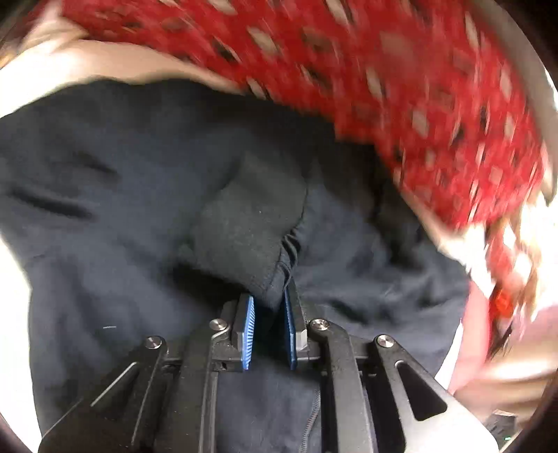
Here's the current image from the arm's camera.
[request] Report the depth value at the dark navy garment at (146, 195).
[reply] ~124 mm
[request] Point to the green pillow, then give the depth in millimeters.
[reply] Green pillow not visible
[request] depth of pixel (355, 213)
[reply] ~182 mm
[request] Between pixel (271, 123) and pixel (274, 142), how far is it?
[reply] ~22 mm
